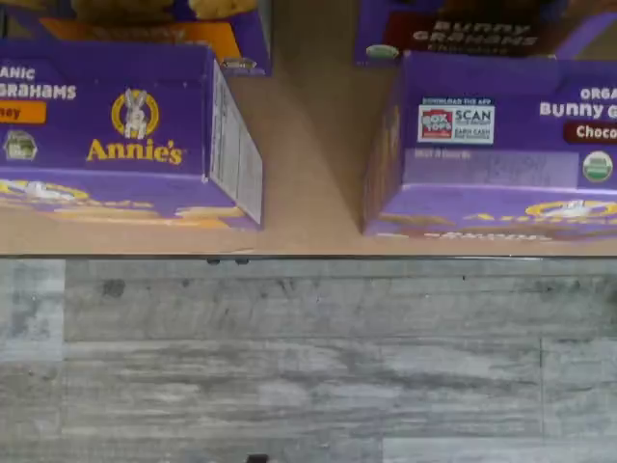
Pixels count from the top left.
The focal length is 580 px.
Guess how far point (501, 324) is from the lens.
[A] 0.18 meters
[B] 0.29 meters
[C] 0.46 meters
[C] 0.46 meters
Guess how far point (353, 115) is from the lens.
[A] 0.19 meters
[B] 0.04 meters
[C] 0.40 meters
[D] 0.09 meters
[C] 0.40 meters
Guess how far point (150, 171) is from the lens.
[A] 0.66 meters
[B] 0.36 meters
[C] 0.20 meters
[C] 0.20 meters
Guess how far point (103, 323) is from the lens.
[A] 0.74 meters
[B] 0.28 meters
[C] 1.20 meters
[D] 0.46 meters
[D] 0.46 meters
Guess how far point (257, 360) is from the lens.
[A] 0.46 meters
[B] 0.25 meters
[A] 0.46 meters
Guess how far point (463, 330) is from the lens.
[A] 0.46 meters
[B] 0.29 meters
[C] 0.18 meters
[A] 0.46 meters
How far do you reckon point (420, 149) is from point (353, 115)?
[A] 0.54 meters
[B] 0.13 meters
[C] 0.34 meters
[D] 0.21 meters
[D] 0.21 meters
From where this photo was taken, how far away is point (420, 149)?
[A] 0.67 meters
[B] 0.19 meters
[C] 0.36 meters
[B] 0.19 meters
